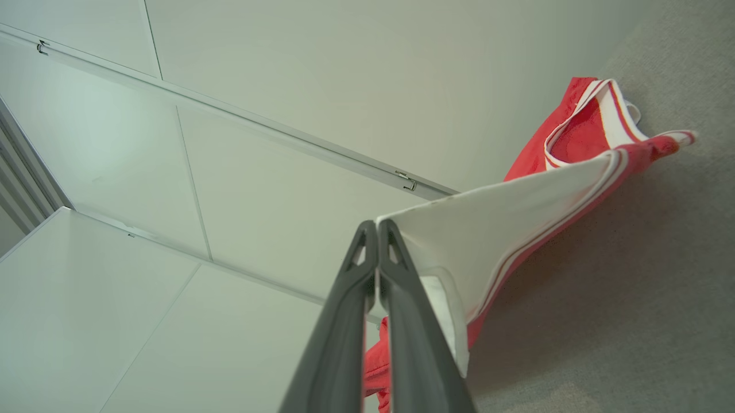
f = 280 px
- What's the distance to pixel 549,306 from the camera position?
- 10.1 inches
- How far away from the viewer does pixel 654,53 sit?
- 9.3 inches
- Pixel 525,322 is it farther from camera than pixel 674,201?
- Yes
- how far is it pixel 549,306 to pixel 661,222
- 4.4 inches
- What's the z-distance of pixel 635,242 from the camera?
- 7.8 inches
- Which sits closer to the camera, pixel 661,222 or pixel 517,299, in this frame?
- Pixel 661,222
